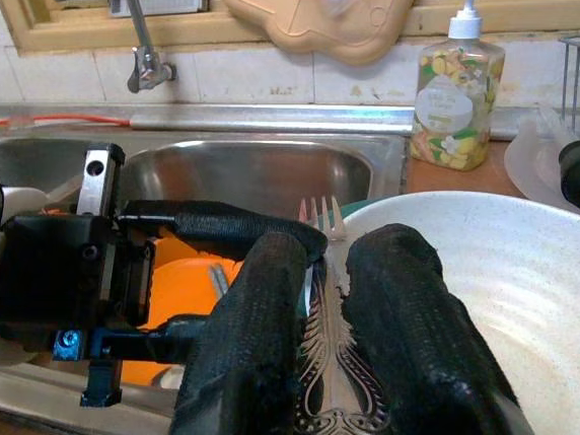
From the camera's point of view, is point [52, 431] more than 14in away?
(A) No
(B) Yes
(A)
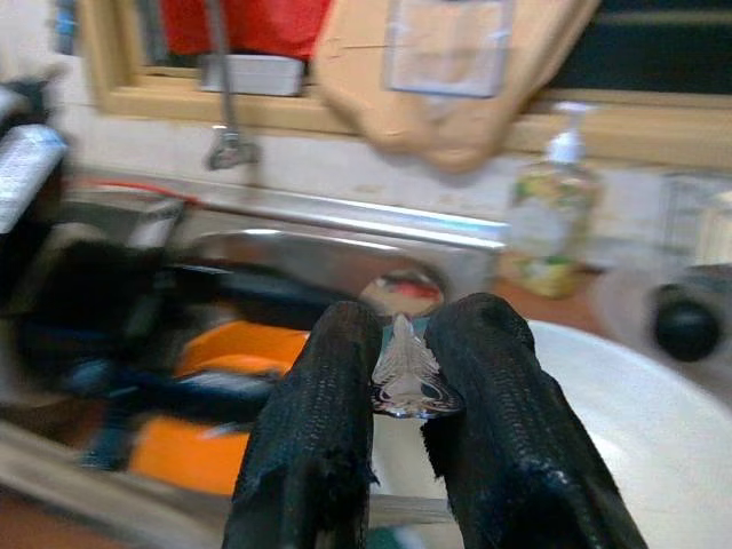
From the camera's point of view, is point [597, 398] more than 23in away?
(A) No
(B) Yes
(A)
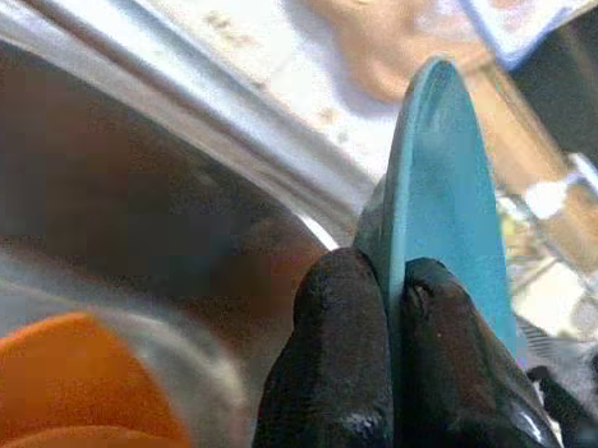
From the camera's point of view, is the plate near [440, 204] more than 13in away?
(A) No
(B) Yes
(A)
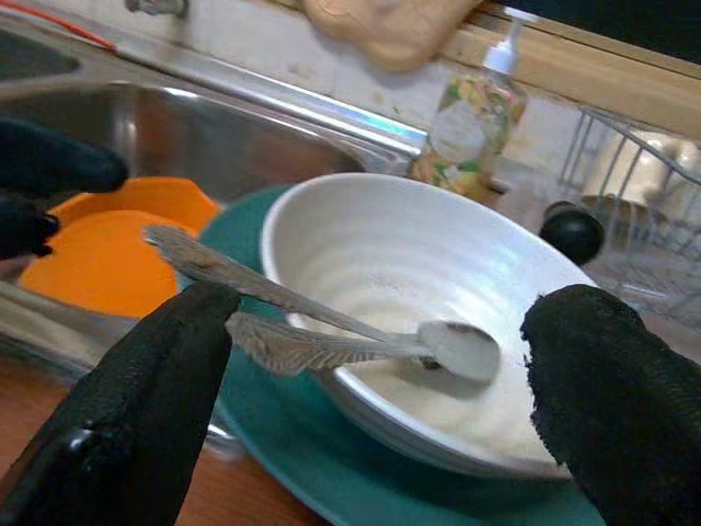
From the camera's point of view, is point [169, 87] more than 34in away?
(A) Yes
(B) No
(B)
